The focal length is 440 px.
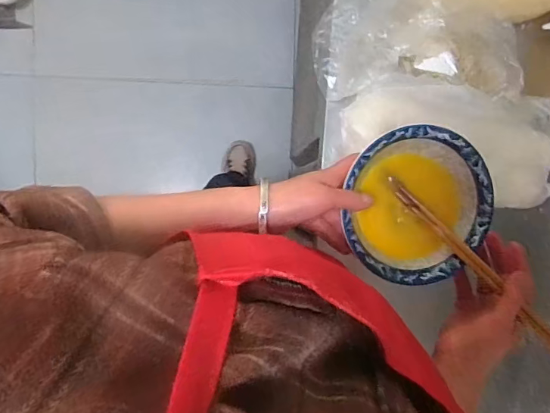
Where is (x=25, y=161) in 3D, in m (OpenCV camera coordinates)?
(-0.778, -0.138, 1.397)

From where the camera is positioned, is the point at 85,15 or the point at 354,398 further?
the point at 85,15

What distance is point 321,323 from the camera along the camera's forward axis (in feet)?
0.802

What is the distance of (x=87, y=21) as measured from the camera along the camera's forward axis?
147.9cm

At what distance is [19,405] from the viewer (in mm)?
147

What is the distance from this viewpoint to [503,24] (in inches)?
24.14

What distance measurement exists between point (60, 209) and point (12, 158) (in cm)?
127.7

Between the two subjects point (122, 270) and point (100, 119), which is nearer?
point (122, 270)

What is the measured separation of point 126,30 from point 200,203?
1381 mm

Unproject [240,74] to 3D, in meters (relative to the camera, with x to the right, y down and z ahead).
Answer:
(-0.125, -0.478, 1.613)

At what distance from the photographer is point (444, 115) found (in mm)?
619

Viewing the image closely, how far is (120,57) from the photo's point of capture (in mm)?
1560

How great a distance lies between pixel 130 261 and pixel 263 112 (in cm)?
123.4

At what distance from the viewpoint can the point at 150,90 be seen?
1.396 metres

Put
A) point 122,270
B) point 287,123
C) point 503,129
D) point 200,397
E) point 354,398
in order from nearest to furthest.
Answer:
point 200,397 < point 122,270 < point 354,398 < point 503,129 < point 287,123

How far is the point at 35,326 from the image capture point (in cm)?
16.3

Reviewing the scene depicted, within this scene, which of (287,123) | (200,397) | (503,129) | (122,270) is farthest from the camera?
(287,123)

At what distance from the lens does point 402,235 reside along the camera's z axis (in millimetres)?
445

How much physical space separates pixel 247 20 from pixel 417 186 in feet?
4.151

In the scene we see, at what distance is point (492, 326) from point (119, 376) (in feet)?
1.180

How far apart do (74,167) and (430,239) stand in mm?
1255

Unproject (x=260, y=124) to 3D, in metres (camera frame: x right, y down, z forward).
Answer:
(-0.045, -0.260, 1.410)

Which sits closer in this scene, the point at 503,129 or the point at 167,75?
the point at 503,129
